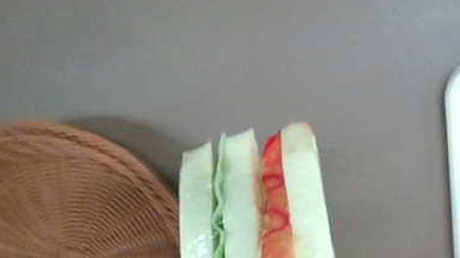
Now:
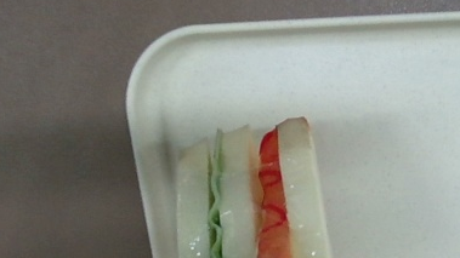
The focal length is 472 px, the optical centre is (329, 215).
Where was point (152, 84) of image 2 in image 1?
[449, 88]
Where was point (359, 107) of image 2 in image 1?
out of view
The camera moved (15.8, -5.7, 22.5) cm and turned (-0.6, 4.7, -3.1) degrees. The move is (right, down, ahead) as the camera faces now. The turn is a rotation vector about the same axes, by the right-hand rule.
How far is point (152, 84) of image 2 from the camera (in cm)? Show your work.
Match in image 1: (449, 88)
Lens distortion: small
Without the rotation = (449, 88) rotated by (0.6, -4.7, 3.1) degrees = (415, 91)
Shift in x = 415 − 152 = 263 px
Pixels from centre = 415 − 329 = 86 px
Depth = (focal length × move right − pixels from centre × move ahead) / shift = (472 × 15.8 − 86 × 22.5) / 263 = (7457.6 − 1935) / 263 = 5522.6 / 263 = 21.0 cm
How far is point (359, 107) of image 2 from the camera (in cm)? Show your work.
Match in image 1: out of view, so can't triangulate
Estimated depth ≈ 21.2 cm
